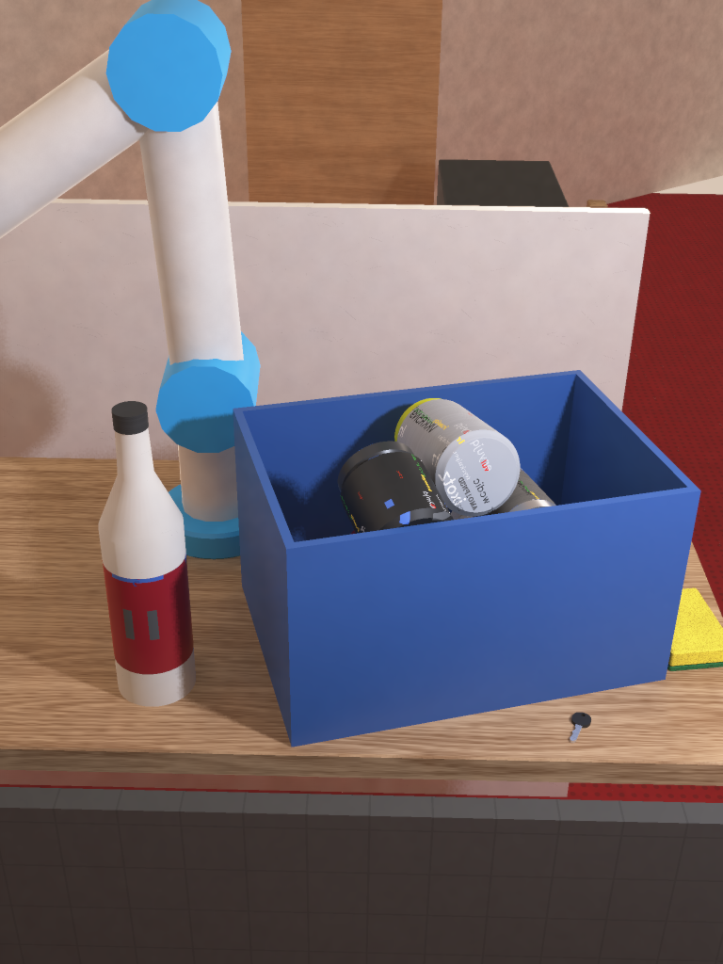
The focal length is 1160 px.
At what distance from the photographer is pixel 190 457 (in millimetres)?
1291

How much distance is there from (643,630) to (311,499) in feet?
1.212

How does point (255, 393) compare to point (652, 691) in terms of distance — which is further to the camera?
point (255, 393)

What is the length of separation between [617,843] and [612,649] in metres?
0.296

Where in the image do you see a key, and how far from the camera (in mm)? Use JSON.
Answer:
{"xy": [579, 724], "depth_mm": 1091}

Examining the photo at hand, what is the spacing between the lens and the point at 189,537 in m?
1.309

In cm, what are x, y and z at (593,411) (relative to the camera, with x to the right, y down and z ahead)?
(24.4, -7.4, 121.7)

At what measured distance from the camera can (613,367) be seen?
178.5cm

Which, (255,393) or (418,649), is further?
(255,393)

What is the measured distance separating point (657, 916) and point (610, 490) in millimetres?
455

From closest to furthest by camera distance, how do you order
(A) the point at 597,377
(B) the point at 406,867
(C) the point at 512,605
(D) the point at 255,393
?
(B) the point at 406,867 → (C) the point at 512,605 → (D) the point at 255,393 → (A) the point at 597,377

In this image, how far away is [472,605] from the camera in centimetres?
103.8

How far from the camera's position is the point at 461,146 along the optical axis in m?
4.826

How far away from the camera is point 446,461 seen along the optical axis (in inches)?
41.41

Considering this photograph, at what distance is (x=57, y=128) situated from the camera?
1074mm

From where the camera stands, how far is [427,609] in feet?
3.367

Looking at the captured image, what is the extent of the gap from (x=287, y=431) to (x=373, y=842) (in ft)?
1.555

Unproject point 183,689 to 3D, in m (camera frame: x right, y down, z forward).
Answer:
(-0.172, 0.200, 1.118)
